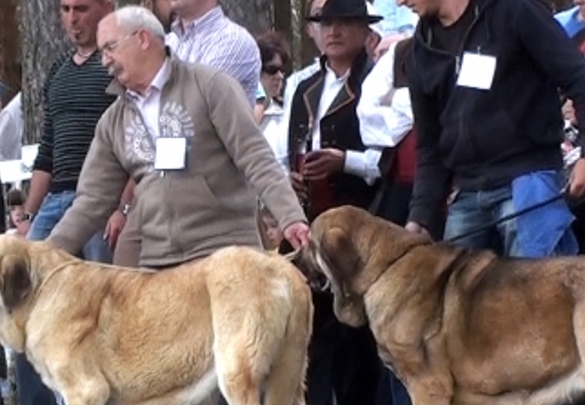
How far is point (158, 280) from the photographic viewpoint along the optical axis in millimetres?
8573

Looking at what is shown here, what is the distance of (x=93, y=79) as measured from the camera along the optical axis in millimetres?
9673

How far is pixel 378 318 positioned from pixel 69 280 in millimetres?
1526

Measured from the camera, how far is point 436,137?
8.31 m

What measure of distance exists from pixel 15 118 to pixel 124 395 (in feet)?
13.4

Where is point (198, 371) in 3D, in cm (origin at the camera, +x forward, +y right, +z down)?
(849, -41, 74)

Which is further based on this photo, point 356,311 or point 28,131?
point 28,131

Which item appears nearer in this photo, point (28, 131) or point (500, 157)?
point (500, 157)

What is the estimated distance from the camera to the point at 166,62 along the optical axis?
8813mm

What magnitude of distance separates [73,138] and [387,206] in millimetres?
1624

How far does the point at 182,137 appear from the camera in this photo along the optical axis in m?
8.76

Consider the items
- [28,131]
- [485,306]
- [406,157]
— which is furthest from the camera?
[28,131]

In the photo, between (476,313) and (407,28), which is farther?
(407,28)

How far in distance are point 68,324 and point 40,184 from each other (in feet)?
5.20

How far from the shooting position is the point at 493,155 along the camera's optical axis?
26.4ft

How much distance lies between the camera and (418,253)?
7826 mm

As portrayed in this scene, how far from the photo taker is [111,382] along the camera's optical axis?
28.0 ft

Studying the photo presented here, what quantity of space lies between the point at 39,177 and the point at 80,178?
911 millimetres

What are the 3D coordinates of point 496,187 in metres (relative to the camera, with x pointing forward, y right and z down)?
(8.11, 0.85, -0.06)

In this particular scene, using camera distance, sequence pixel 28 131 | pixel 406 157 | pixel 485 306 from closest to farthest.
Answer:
pixel 485 306, pixel 406 157, pixel 28 131

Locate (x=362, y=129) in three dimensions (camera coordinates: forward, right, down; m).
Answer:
(9.28, 0.33, -0.34)

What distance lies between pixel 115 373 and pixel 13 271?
63cm

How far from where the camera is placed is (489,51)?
797 cm
